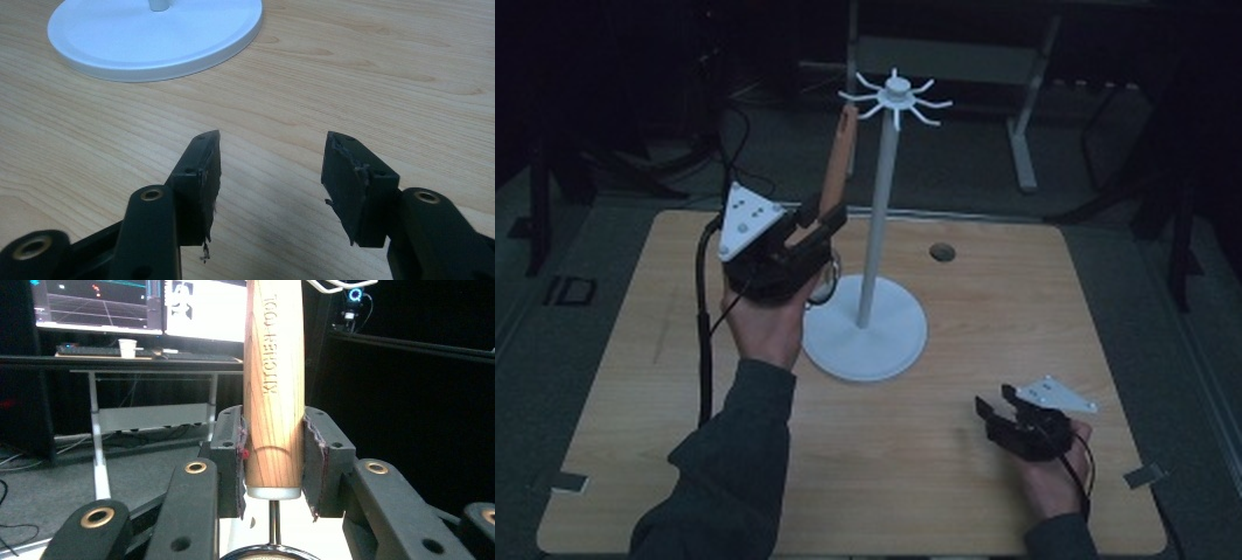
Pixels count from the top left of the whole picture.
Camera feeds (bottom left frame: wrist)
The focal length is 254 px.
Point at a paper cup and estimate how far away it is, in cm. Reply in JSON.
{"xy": [126, 347], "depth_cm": 112.8}
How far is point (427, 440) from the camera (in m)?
1.118
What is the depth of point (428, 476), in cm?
113.2
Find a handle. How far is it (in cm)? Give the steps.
Location: (275, 386)
Endpoints: (244, 390), (303, 390)
Size in the image = 303 − 244 = 59 px
Actual size ≈ 2.3 cm
Distance = focal length × actual size ÷ size in the image = 254 × 2.3 ÷ 59 = 9.9 cm
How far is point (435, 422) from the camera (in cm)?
108.4
